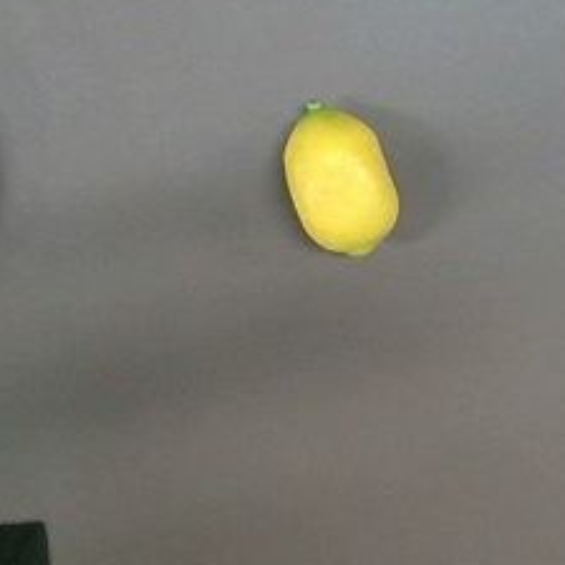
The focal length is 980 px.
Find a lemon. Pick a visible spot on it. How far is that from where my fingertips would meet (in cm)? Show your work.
Where the fingertips would meet: pixel (340, 531), depth ≈ 16.4 cm
Lemon: pixel (339, 182), depth ≈ 54.3 cm
Ahead = object depth − fingertip depth = 54.3 − 16.4 = 37.9 cm
Right of the fingertips ≈ -2.5 cm
Down from the fingertips ≈ -5.6 cm
Total distance = √(ahead² + right² + down²) = √(37.9² + (-2.5)² + (-5.6)²) = 38.4 cm
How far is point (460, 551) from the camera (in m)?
0.641
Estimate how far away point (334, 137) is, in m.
0.547
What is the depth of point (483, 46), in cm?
58.8
